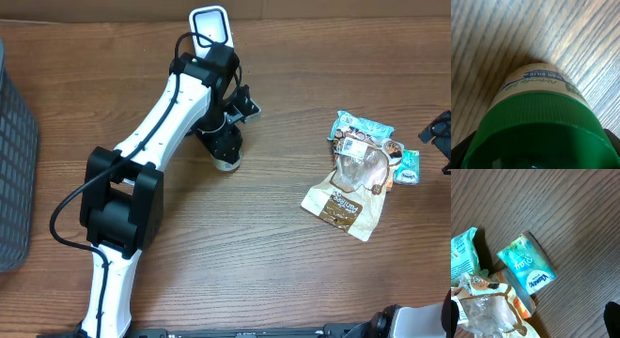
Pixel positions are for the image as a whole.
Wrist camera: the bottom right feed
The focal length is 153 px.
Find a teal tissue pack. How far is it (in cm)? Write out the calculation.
Pixel: (526, 265)
Edge pixels: (512, 242), (546, 285)
Size in the image = sqrt((546 - 512)^2 + (285 - 242)^2) = 55 px
True size ≈ 7.3 cm
Depth = focal length * true size / size in the image = 153 * 7.3 / 55 = 20.3 cm
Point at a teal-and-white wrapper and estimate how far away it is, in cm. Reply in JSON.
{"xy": [451, 258], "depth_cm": 22.5}
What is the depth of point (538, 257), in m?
0.195
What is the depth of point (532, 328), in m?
0.212
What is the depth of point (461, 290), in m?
0.198
